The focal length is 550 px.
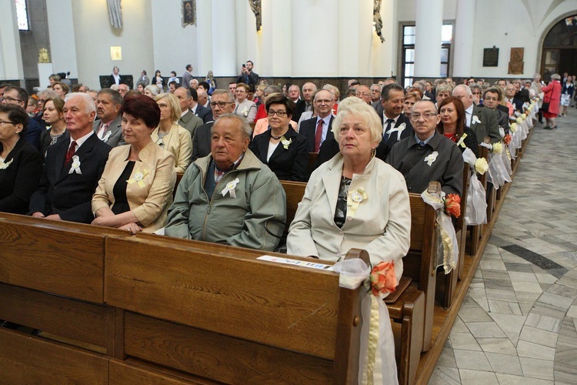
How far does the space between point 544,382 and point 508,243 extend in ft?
9.01

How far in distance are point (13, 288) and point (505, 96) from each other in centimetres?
1059

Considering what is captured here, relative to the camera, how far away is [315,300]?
1.89 meters

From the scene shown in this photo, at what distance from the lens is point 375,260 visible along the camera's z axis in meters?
2.75

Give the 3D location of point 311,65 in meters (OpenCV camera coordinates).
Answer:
(0.47, -2.63, 11.36)

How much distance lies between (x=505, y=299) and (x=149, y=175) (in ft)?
9.25

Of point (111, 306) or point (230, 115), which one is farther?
point (230, 115)

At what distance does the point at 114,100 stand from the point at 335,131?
2.99 meters

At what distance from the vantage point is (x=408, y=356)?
2.64 metres

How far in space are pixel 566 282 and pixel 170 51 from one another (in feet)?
65.9

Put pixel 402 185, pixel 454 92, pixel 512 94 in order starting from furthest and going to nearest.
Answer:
1. pixel 512 94
2. pixel 454 92
3. pixel 402 185

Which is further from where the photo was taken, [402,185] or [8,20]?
[8,20]

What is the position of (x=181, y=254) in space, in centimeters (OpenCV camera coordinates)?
(-41, 24, 212)

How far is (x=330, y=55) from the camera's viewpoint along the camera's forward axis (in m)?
11.3

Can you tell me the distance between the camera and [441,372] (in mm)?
3160

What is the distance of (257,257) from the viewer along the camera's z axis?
2.10 metres

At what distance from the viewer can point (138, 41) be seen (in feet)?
75.2

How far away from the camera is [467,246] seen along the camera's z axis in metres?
5.14

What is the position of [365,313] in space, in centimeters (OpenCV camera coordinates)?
(28, 44, 200)

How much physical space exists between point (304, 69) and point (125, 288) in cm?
967

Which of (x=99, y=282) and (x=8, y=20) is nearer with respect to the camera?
(x=99, y=282)

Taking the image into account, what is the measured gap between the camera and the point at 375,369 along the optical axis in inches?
83.7

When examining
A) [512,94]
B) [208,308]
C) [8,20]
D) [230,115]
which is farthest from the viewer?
[8,20]
